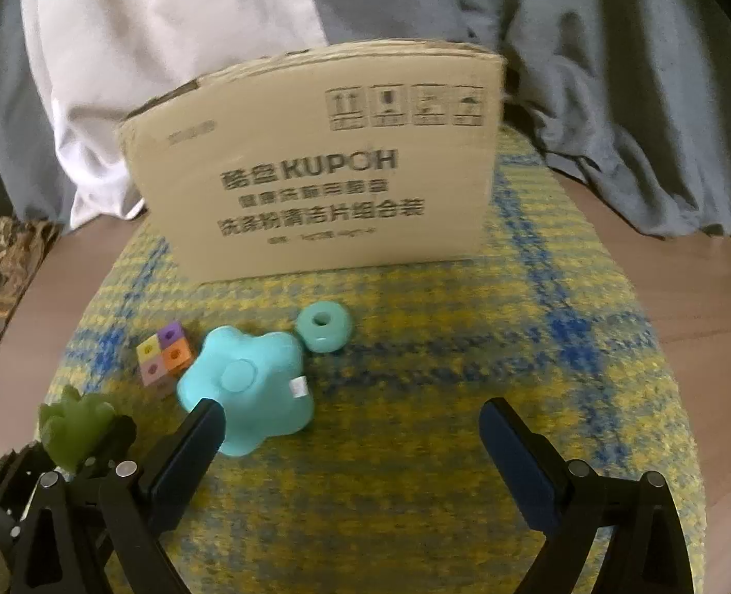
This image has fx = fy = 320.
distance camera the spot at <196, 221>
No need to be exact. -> 19 centimeters.
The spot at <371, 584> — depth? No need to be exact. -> 10 centimeters.
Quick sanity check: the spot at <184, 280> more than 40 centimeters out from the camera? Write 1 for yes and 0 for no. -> 0
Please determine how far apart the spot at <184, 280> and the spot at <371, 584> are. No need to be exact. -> 27 centimeters.
